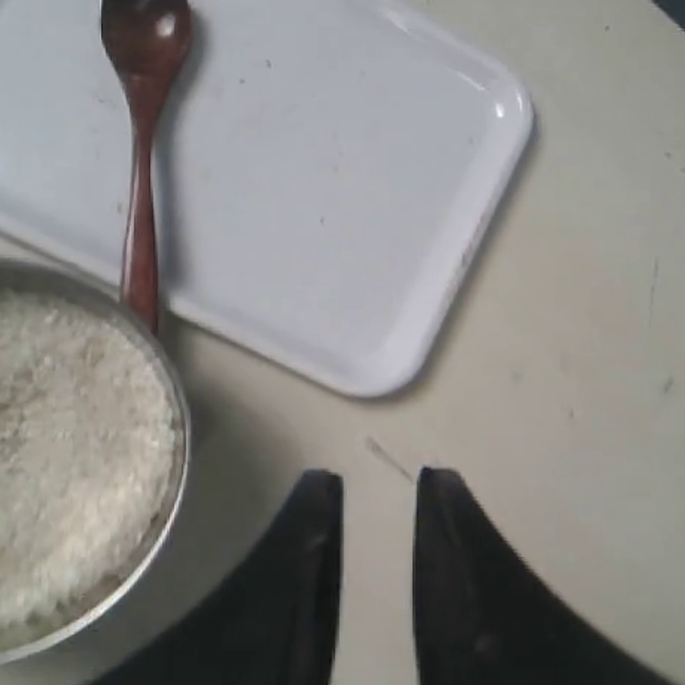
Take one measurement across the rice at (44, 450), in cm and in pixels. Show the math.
Actual size ≈ 11.4 cm
Edges: (44, 295), (44, 615)
Size in the image = 615 - 295 = 320 px
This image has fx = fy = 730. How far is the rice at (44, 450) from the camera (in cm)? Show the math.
Distance from the camera = focal length * actual size / size in the image = 730 * 11.4 / 320 = 26.0 cm
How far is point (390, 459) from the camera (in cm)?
33.8
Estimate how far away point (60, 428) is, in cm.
27.7
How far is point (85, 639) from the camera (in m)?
0.298
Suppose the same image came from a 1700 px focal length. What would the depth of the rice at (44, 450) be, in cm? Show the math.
Distance from the camera = focal length * actual size / size in the image = 1700 * 11.4 / 320 = 60.6 cm
